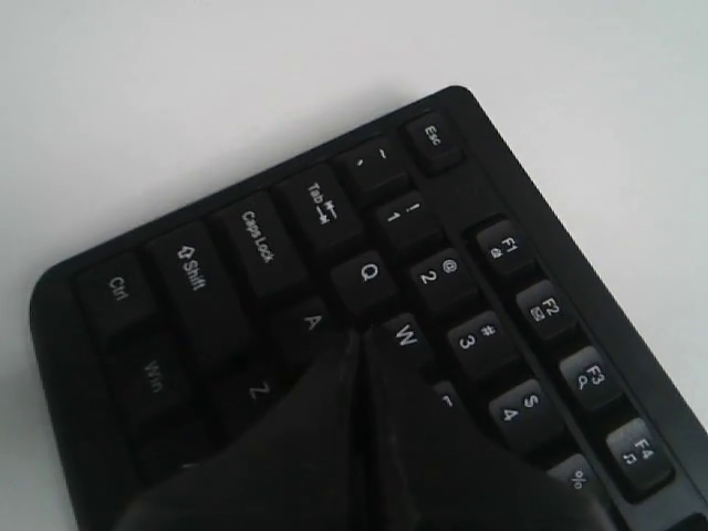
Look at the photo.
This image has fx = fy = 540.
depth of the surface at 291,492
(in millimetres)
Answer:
56 millimetres.
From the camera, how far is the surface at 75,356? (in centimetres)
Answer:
Roughly 13.8 centimetres.
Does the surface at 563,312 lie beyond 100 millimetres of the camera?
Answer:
Yes.
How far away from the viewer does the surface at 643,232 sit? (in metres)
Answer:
Close to 0.172 metres.
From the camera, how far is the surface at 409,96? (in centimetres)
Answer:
18.4 centimetres from the camera.
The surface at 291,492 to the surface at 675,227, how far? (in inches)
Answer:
Just about 6.4 inches.
